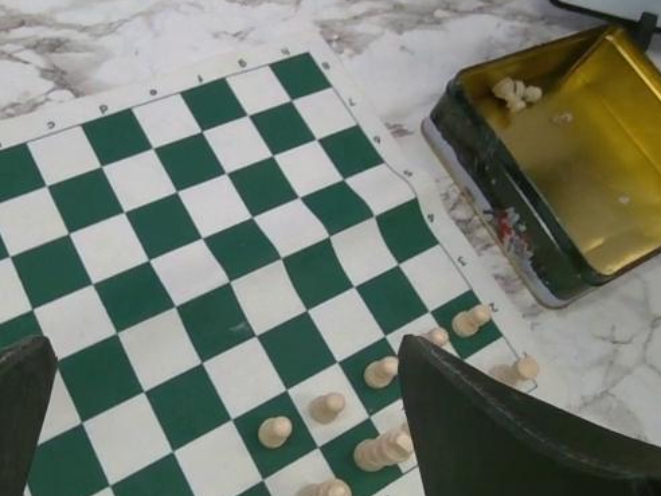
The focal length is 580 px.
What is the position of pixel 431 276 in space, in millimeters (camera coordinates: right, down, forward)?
(66, 19, 403)

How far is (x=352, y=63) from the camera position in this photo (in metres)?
0.470

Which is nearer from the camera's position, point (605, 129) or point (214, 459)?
point (214, 459)

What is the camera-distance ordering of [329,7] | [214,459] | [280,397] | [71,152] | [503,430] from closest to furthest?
1. [503,430]
2. [214,459]
3. [280,397]
4. [71,152]
5. [329,7]

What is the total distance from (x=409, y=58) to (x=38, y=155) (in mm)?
298

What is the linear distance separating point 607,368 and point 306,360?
208 mm

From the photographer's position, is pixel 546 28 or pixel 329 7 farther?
pixel 546 28

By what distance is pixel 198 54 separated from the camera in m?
0.431

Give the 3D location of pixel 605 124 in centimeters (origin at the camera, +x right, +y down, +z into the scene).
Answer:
(22.1, -10.0, 51.0)

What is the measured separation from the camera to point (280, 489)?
314 millimetres

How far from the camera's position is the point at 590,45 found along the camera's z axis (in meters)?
0.499

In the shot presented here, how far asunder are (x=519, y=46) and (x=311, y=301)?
0.316 m

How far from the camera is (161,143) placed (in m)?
0.389

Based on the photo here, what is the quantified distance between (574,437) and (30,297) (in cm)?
31.1

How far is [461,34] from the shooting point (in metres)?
0.520

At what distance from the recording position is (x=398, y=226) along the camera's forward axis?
0.411 m

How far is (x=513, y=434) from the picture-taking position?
8.9 cm

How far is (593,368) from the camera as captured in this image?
0.409m

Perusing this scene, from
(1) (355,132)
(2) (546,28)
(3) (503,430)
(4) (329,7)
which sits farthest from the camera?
(2) (546,28)

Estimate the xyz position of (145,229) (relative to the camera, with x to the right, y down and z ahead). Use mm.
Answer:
(-117, -12, 357)

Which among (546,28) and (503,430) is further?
(546,28)

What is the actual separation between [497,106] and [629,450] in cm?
43.6

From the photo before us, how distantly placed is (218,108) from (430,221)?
0.170m
